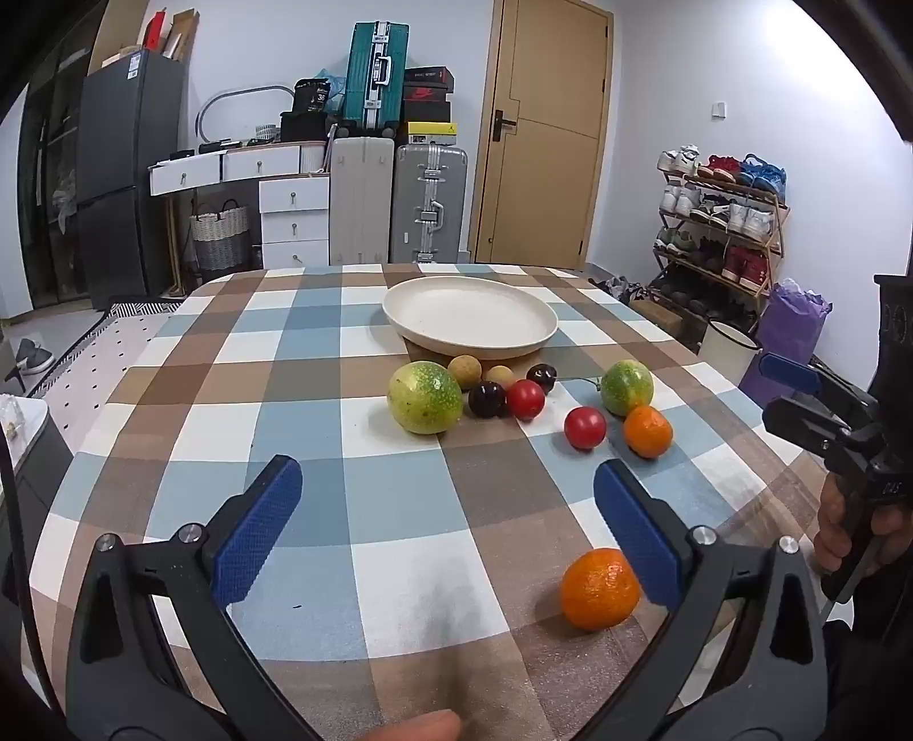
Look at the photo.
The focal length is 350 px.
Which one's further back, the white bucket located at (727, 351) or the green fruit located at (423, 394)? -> the white bucket
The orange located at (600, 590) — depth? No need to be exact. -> ~5 inches
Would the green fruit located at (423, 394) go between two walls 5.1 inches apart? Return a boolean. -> true
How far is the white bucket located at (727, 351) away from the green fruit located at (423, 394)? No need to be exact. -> ~58 inches
